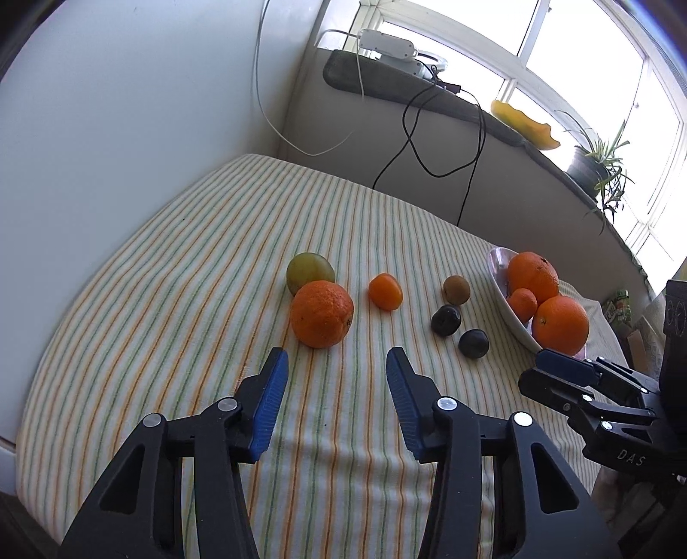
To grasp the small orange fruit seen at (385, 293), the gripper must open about 25 mm.
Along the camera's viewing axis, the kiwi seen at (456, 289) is 214 mm out.
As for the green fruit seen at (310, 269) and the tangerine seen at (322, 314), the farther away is the green fruit.
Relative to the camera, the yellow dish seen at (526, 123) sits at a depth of 364 mm.
